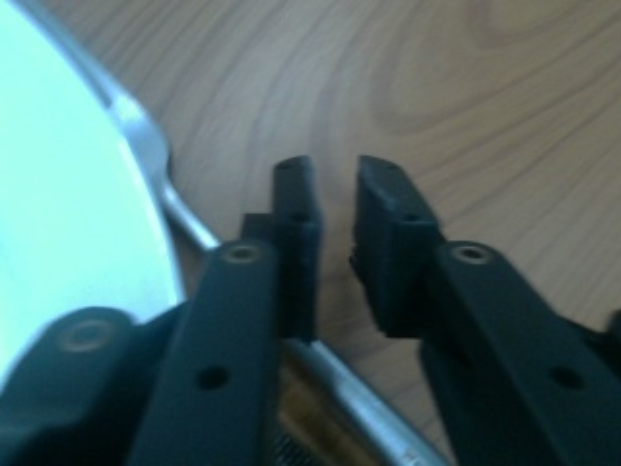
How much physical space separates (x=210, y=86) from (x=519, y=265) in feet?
0.35

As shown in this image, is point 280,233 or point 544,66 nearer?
point 280,233

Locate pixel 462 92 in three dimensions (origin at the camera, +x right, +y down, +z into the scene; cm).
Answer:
(4.8, -4.4, 13.3)

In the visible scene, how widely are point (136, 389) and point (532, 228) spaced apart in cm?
12.1

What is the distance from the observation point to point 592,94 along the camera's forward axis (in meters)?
0.14

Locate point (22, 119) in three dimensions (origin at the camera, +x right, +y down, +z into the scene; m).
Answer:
(-0.058, -0.023, 0.083)

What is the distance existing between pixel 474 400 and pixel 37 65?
0.331 ft

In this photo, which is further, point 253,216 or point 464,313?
point 253,216

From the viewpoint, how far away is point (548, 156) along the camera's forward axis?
5.36 inches

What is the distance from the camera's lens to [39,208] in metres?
0.08

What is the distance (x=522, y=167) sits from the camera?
13.4 cm

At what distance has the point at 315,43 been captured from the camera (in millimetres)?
127

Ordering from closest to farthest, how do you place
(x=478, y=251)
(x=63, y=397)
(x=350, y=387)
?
(x=63, y=397)
(x=478, y=251)
(x=350, y=387)

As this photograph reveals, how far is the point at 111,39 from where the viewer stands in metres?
0.12

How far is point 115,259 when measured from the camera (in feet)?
0.27

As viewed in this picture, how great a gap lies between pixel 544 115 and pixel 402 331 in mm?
96

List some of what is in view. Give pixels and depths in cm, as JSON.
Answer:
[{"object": "metal utensil", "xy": [185, 220], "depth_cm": 11.2}]

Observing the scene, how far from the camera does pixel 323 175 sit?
0.12 m
